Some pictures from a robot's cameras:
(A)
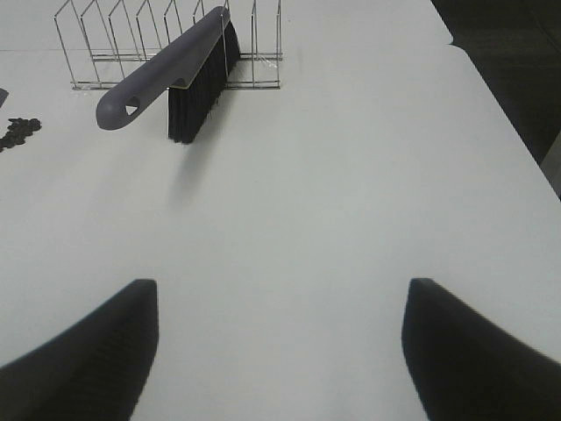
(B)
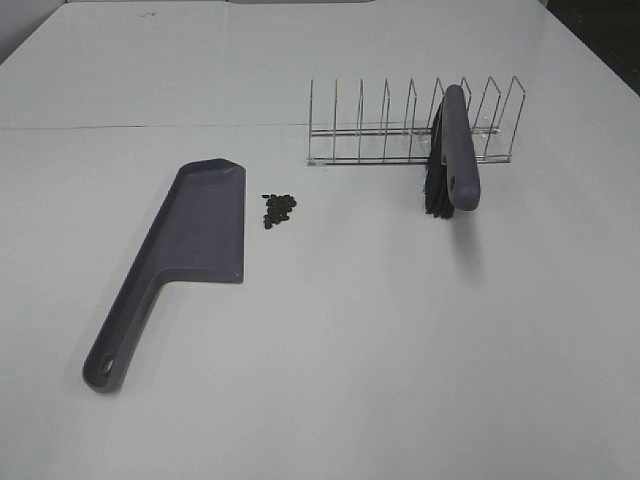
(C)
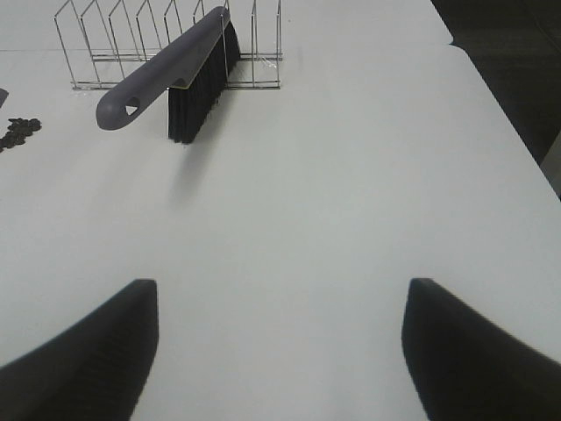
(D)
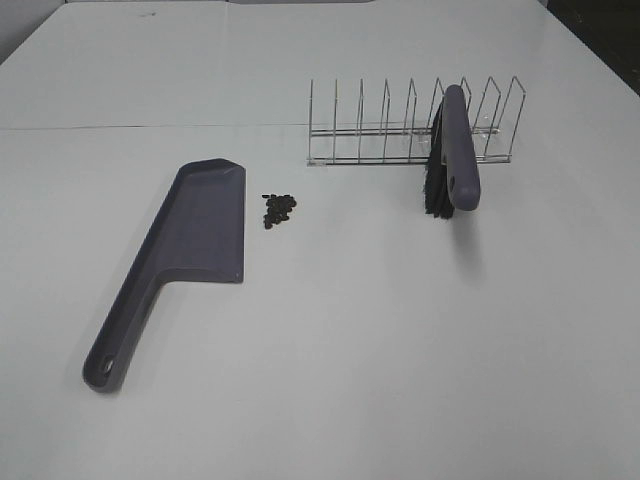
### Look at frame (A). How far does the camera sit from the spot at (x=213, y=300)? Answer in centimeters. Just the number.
39.5

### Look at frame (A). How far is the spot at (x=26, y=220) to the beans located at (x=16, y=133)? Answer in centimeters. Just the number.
15.9

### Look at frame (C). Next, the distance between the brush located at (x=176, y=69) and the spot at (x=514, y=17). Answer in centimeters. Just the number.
274.6

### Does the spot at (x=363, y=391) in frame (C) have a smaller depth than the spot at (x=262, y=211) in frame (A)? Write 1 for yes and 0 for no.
1

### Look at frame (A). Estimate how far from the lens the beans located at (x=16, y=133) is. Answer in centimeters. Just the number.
55.8

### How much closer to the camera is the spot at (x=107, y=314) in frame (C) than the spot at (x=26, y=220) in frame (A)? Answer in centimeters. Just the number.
36.6

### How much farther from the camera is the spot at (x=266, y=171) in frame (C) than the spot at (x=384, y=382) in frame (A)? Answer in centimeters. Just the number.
16.3

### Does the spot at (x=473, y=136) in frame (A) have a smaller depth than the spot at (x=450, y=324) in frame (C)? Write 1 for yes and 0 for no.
0

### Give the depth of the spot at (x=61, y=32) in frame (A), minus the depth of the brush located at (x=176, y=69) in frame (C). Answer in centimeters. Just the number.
27.7

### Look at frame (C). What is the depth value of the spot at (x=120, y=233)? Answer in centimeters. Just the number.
44.7

